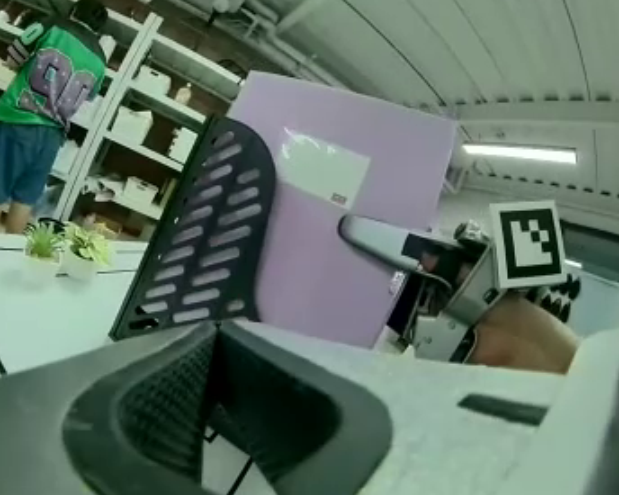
Next, the distance between the spot at [13, 8] and the spot at [276, 31]. (in millimeters)
2751 mm

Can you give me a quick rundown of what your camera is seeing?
A light purple, flat rectangular object stands upright beside a black slotted holder, with another gripper reaching in from the right. Two small potted plants sit on a white surface to the left. Behind them, a person stands near white shelves holding boxes and other items.

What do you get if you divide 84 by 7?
Dividing 84 by 7 gives 12.

For the log: distance between the holder seen at [200, 227] and the folder seen at [324, 261] in millimeters?
134 mm

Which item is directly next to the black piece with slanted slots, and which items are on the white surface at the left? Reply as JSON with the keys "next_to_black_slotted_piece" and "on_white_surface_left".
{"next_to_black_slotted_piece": "light purple flat rectangular object", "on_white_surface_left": "two small potted plants"}

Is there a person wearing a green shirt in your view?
Yes, someone in a green shirt is standing at the left with their back to you.

